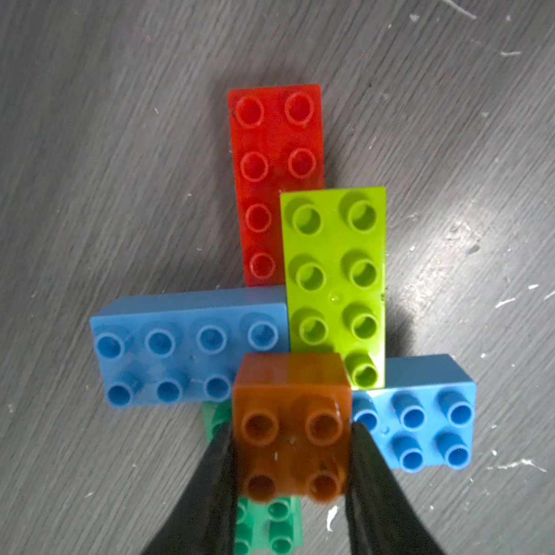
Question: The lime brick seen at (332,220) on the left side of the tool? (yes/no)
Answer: no

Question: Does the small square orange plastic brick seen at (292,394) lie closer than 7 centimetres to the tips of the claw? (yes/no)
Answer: yes

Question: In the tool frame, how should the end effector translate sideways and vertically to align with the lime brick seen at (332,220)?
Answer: 1.2 centimetres right, 6.1 centimetres up

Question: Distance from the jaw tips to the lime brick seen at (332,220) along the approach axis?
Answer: about 1.8 centimetres

